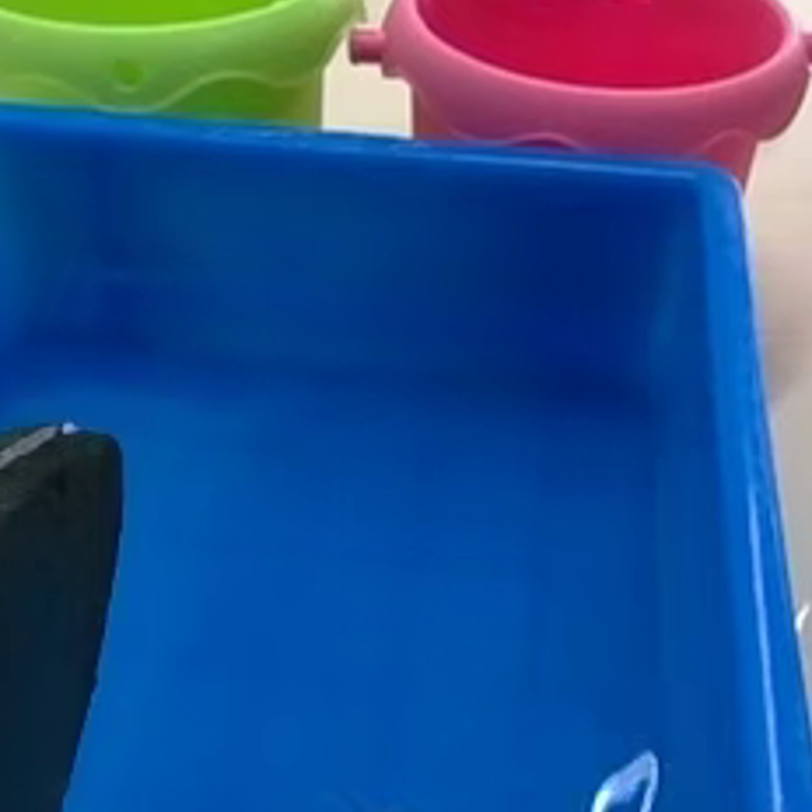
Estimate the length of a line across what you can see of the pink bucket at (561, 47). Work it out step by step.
True size ≈ 11.6 cm
Edges: (381, 23), (808, 80)
Size in pixels = √((808 − 381)² + (80 − 23)²) = 431 px
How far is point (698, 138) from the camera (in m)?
0.358
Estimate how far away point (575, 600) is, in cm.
30.4
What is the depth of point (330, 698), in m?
0.279
